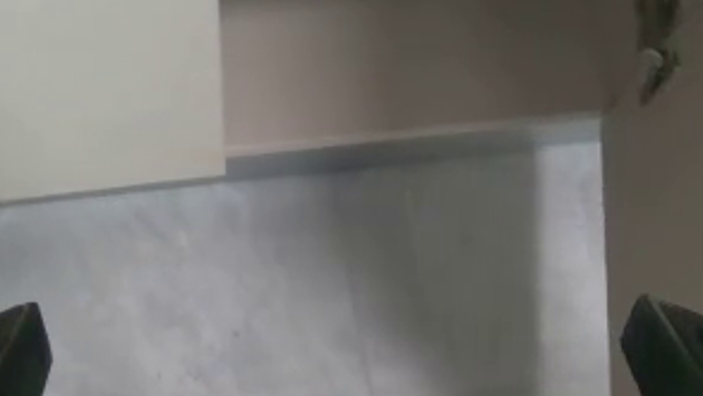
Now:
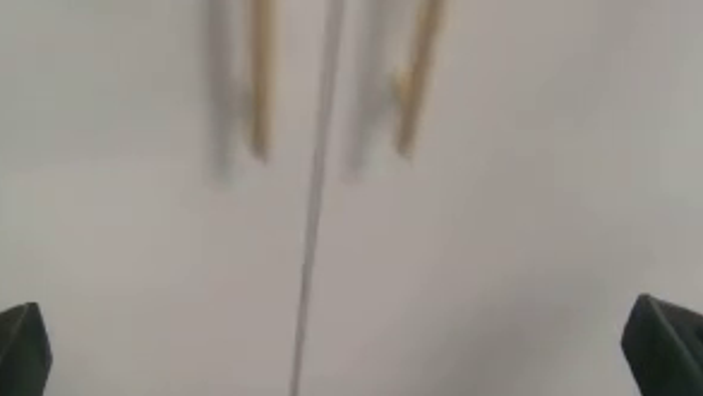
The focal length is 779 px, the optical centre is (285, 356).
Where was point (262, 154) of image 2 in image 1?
out of view
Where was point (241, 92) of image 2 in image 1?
out of view
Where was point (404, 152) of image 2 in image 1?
out of view
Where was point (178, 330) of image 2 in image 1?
[72, 17]
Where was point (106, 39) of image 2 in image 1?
out of view
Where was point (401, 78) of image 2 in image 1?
out of view
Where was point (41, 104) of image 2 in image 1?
out of view
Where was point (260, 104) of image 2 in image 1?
out of view
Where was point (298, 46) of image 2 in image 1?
out of view
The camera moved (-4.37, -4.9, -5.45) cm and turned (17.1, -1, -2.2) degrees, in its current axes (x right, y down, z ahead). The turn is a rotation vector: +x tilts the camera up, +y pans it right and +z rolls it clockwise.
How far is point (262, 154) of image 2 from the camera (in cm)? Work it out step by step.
Same point in image 1: out of view, so can't triangulate
Depth by eye: about 47.4 cm
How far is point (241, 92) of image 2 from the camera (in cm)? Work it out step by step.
Same point in image 1: out of view, so can't triangulate
Depth by eye: about 43.7 cm
